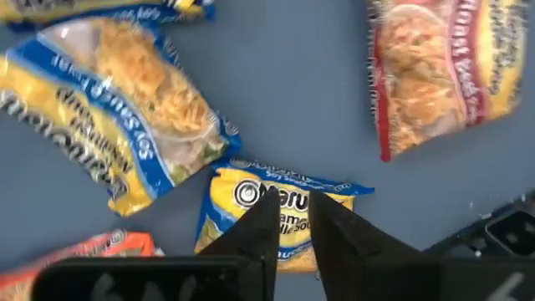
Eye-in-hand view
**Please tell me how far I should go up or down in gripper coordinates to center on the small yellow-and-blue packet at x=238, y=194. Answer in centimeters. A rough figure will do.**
Go 4 cm down.

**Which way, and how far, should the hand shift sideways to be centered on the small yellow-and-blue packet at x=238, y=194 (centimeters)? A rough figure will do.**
Probably 3 cm left.

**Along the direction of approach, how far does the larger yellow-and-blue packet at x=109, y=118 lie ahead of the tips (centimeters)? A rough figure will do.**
The larger yellow-and-blue packet at x=109, y=118: 6 cm.

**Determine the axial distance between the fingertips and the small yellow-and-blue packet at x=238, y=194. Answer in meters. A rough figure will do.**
Approx. 0.08 m.

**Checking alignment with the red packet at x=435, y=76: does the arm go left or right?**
Going by the photo, right.

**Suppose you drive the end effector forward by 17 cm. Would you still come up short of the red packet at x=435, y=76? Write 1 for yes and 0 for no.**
0

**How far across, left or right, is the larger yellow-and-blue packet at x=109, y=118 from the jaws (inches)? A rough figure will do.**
4 in left, more or less.

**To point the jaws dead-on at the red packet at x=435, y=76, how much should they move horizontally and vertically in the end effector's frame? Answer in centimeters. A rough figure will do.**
It's 10 cm right and 4 cm up in the gripper's frame.

